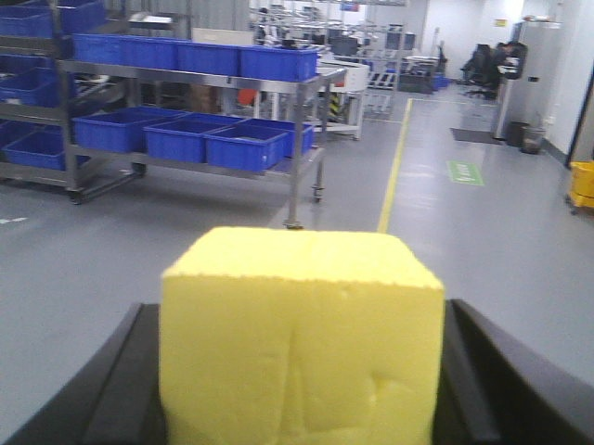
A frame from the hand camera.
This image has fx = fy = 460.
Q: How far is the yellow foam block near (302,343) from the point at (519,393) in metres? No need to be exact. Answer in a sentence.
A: The distance separating the yellow foam block near (302,343) and the point at (519,393) is roughly 0.04 meters.
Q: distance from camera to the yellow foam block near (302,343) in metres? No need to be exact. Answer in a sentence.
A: Looking through the camera, the yellow foam block near (302,343) is about 0.08 meters away.
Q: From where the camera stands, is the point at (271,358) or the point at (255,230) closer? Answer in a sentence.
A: Of the point at (255,230) and the point at (271,358), the one nearer the lens is the point at (271,358).
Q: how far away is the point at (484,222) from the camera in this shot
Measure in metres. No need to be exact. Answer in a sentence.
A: From where the picture was taken, the point at (484,222) is about 2.79 meters away.
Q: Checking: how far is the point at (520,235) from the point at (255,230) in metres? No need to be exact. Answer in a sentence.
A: A straight line from the point at (520,235) to the point at (255,230) would be 2.90 meters long.
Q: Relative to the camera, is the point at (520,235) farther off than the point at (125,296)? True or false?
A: True
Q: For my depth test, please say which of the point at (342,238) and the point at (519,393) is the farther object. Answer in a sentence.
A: From the camera's viewpoint, the farther of the point at (342,238) and the point at (519,393) is the point at (342,238).
